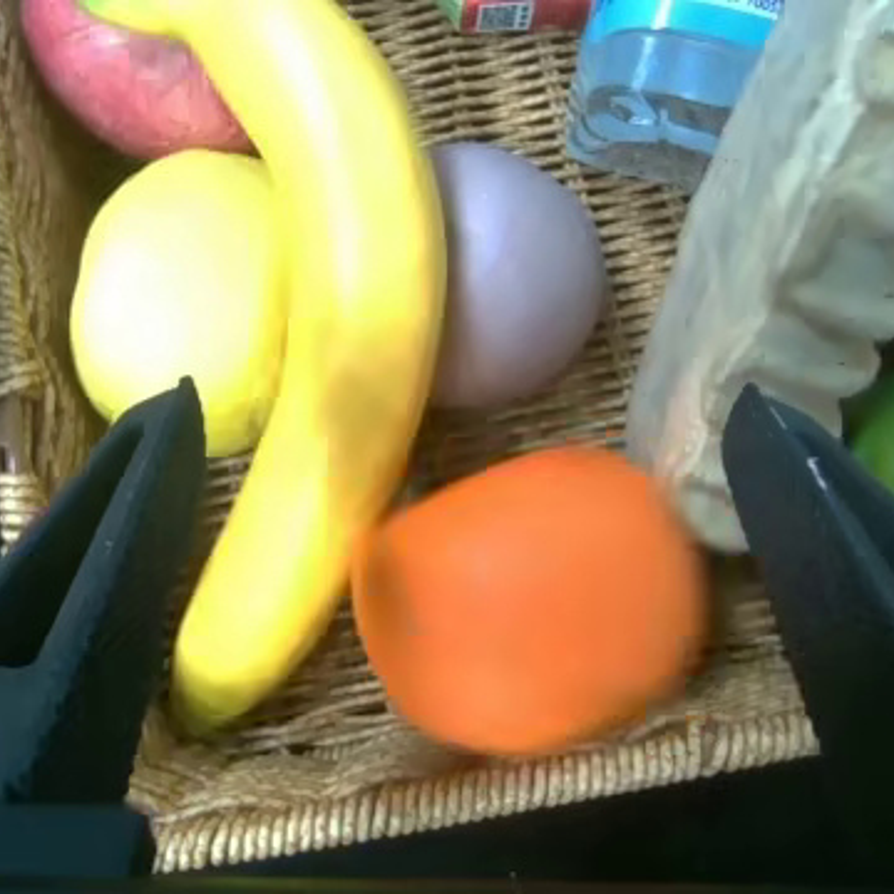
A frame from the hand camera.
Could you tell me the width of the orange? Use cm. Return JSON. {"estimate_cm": 7.4}
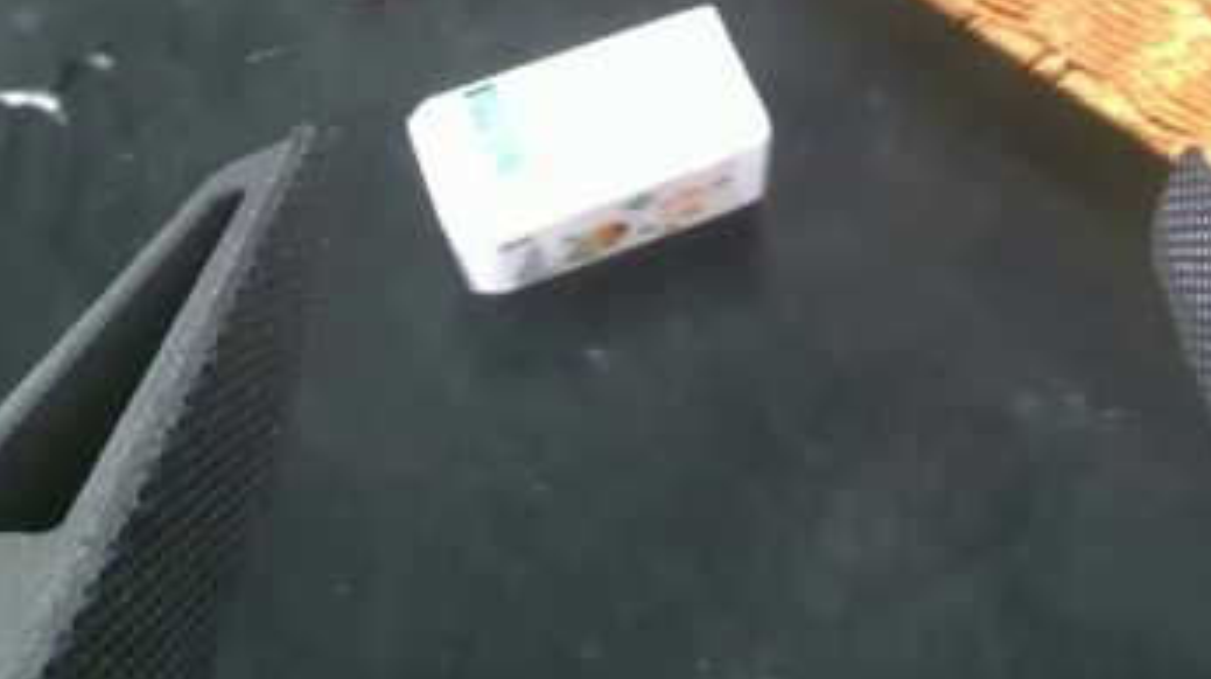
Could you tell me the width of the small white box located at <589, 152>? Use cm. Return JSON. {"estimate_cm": 5.2}
